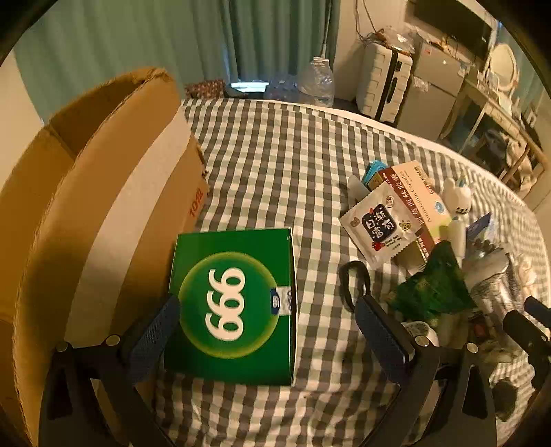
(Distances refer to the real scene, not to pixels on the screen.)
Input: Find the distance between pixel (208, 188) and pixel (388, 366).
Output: 23.0 cm
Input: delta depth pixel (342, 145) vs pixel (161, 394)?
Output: 12.0 cm
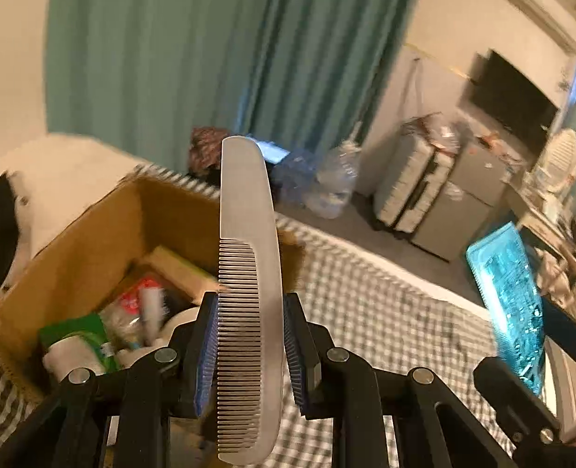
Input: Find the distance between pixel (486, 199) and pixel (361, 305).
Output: 158.6 cm
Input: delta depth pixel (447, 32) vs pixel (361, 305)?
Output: 85.2 cm
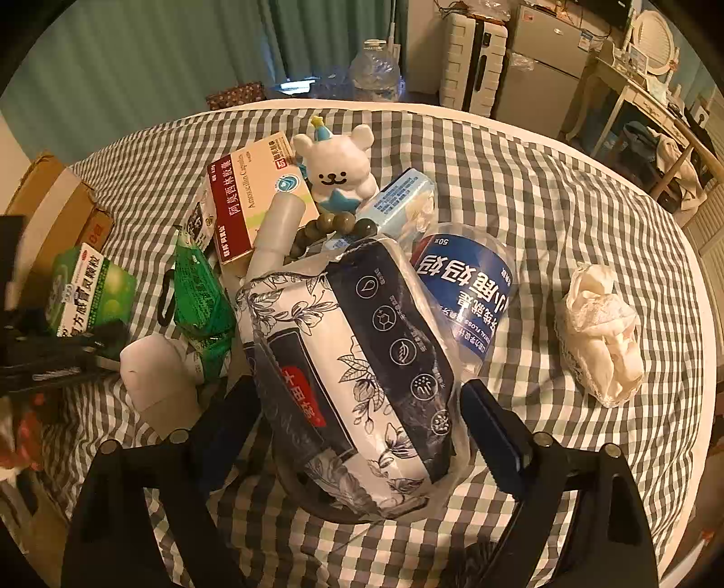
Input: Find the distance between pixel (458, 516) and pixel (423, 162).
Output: 25.6 cm
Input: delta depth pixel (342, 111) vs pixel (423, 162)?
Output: 3.9 cm
